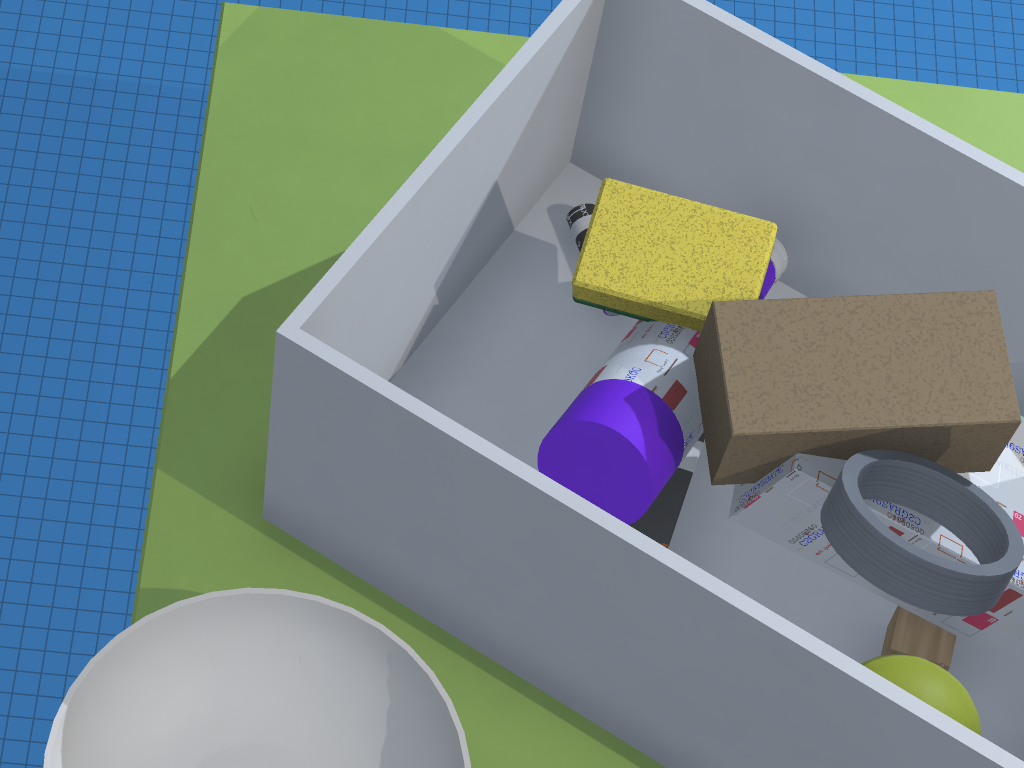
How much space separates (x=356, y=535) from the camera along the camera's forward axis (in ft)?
4.232

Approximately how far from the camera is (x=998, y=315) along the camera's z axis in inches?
48.84

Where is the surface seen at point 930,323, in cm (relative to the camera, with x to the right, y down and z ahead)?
(19.9, -2.9, 123.5)

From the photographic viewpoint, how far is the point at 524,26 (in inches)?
93.88

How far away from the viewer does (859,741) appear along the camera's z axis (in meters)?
1.163

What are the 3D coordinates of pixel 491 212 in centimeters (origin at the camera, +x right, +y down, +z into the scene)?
(-1.1, -9.2, 138.7)

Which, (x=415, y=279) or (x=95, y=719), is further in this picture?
(x=415, y=279)

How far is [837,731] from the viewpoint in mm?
1168

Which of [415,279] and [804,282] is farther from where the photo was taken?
[804,282]

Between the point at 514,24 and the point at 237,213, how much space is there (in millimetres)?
988

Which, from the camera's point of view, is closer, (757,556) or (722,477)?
(722,477)

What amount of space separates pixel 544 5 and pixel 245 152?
982 millimetres

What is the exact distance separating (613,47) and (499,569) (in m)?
0.315

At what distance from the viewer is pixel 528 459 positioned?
1368 millimetres

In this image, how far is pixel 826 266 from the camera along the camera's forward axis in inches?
55.90

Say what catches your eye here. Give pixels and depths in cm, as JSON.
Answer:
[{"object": "sponge", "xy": [668, 256], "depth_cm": 128.4}, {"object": "box", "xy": [854, 381], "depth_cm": 121.7}]

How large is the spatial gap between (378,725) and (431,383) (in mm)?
211

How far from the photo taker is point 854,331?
122.9 centimetres
